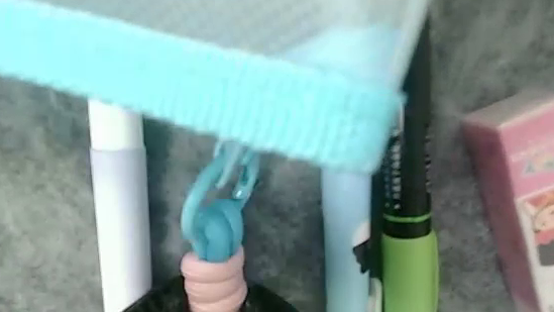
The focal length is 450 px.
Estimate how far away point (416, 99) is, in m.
0.097
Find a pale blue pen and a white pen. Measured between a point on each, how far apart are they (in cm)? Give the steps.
Pale blue pen: at (348, 274), depth ≈ 10.9 cm
White pen: at (117, 212), depth ≈ 10.4 cm
Difference across the image ≈ 5.6 cm
Depth difference = 10.9 − 10.4 = 0.5 cm
Total distance = √(difference across the image² + depth difference²) = √(5.6² + 0.5²) = 5.6 cm
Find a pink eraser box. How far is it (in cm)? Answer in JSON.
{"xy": [524, 202], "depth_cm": 9.8}
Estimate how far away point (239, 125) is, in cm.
5.9
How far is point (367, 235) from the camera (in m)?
0.108
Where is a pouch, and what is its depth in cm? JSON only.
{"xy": [159, 57], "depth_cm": 5.9}
